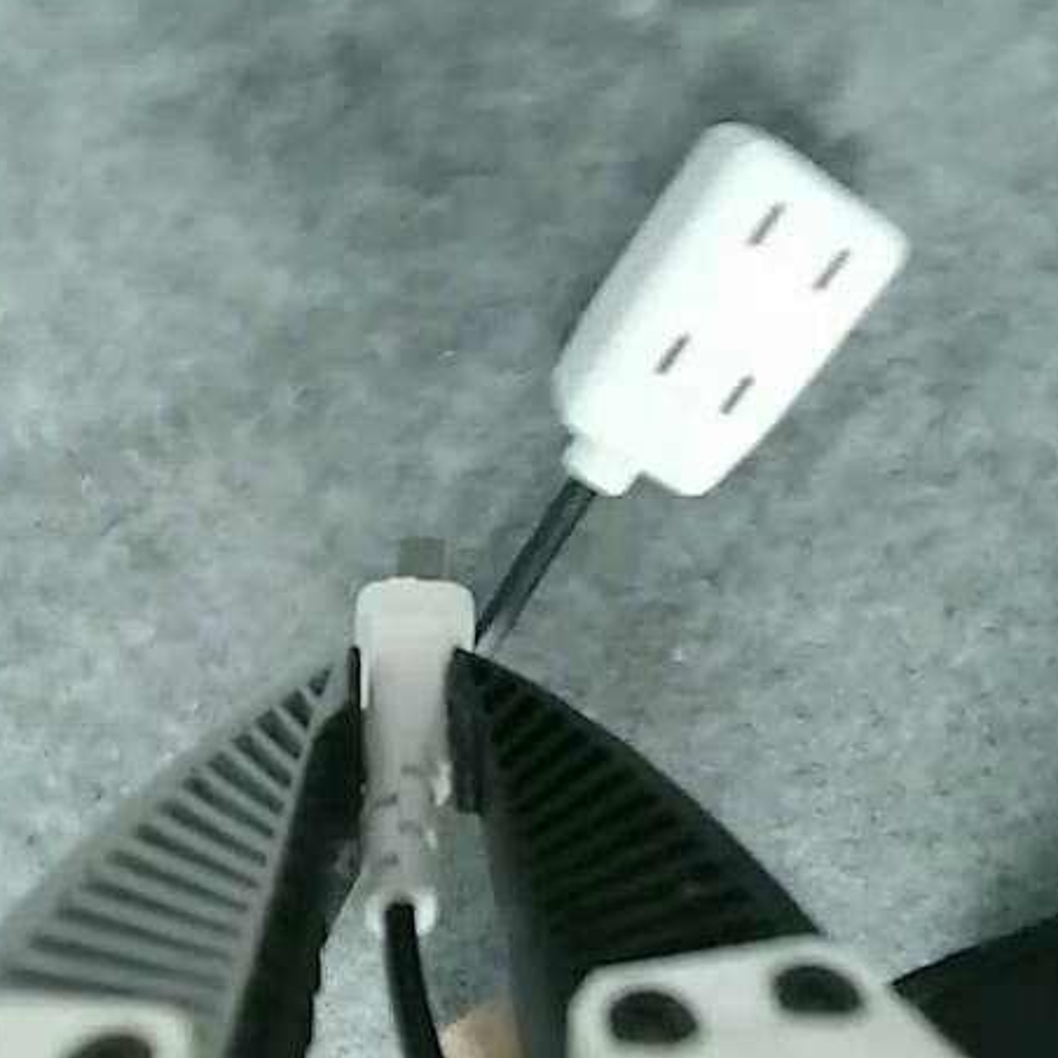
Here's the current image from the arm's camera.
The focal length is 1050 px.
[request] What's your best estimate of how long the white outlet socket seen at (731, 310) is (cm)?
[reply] 5.8 centimeters
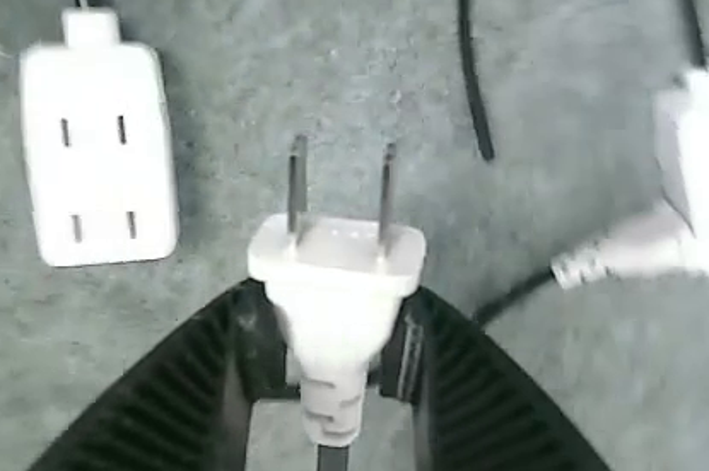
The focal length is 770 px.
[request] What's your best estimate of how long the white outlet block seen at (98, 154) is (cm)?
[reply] 5.6 centimeters
